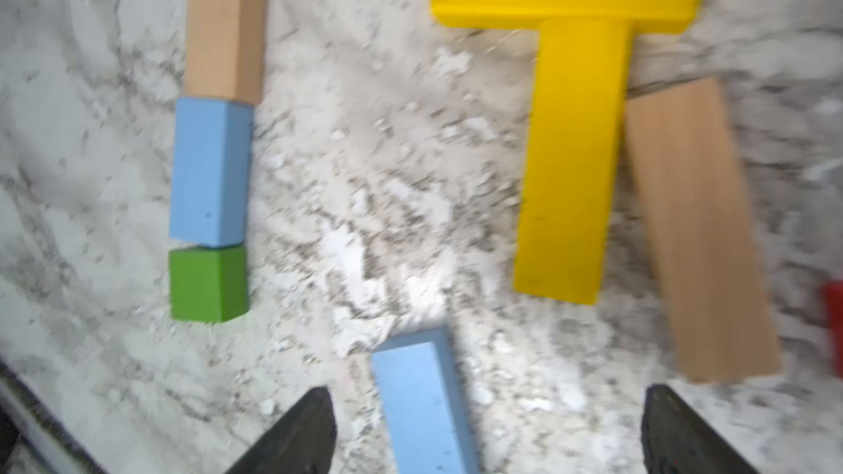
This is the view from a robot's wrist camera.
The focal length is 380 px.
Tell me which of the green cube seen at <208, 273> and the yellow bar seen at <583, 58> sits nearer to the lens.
The yellow bar.
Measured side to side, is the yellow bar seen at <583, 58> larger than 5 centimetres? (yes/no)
No.
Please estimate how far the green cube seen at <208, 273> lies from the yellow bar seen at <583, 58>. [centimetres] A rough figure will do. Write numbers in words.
Eighteen centimetres.
